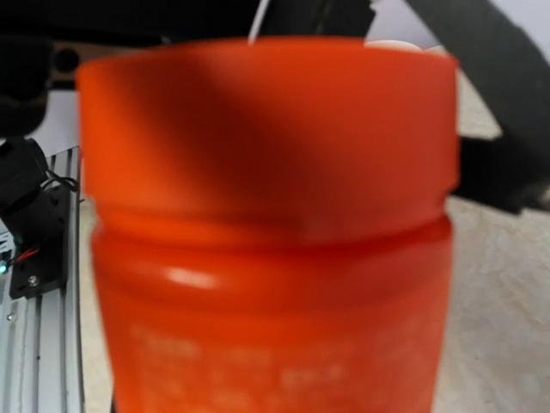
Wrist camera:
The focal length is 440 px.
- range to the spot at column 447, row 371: 31.3 cm.
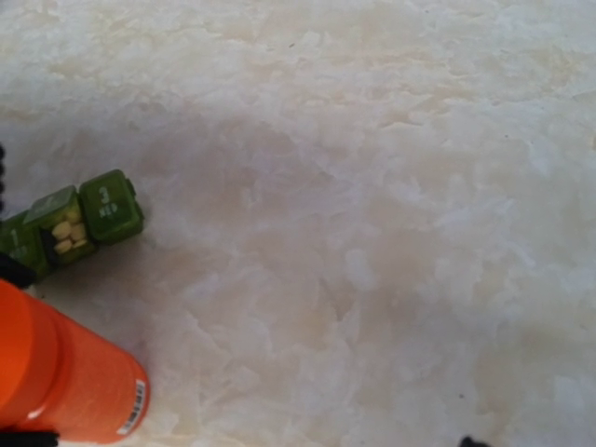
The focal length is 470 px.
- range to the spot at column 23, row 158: 31.5 cm.
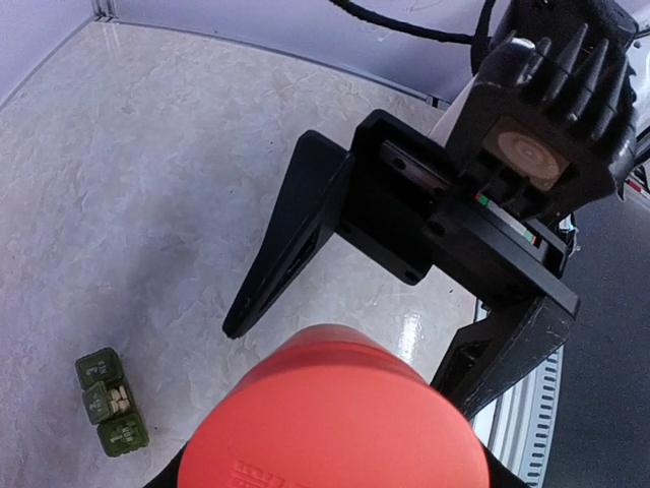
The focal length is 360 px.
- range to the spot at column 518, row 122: 5.4 cm.
